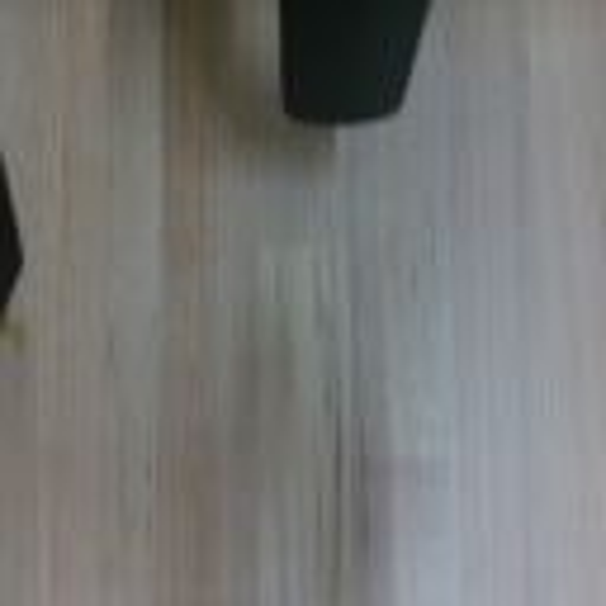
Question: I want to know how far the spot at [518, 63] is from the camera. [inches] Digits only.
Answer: 8.3

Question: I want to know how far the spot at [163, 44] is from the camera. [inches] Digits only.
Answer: 8.3

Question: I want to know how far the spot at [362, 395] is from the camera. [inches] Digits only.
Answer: 7.8

